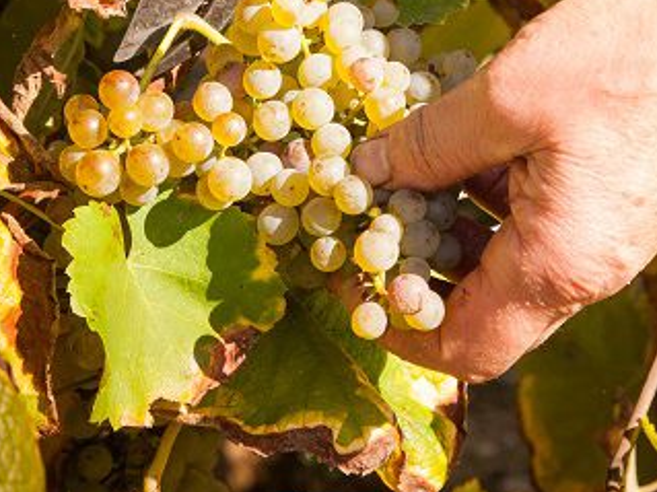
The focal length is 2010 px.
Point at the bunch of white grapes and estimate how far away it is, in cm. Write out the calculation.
Location: (289, 141)
Edges: (112, 71), (454, 219)
Size in pixels = √((454 − 112)² + (219 − 71)²) = 373 px
Physical size ≈ 10.3 cm
Depth = focal length × physical size ÷ size in pixels = 2010 × 10.3 ÷ 373 = 55.5 cm
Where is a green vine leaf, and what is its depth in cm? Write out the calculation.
Location: (340, 402)
Edges: (241, 365), (460, 443)
Size in pixels = √((460 − 241)² + (443 − 365)²) = 232 px
Physical size ≈ 6.7 cm
Depth = focal length × physical size ÷ size in pixels = 2010 × 6.7 ÷ 232 = 58.0 cm
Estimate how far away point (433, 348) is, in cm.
56.2
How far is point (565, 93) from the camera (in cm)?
54.9
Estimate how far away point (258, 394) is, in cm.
57.5
